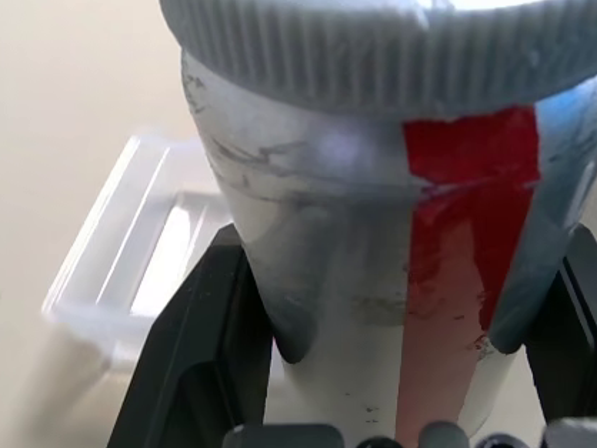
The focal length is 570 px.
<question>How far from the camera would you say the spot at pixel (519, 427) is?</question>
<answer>18.9 cm</answer>
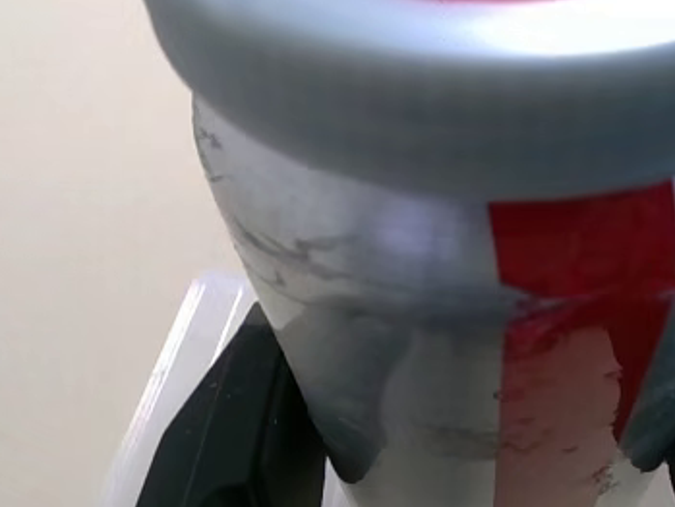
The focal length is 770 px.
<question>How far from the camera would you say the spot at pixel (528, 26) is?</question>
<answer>4.6 cm</answer>
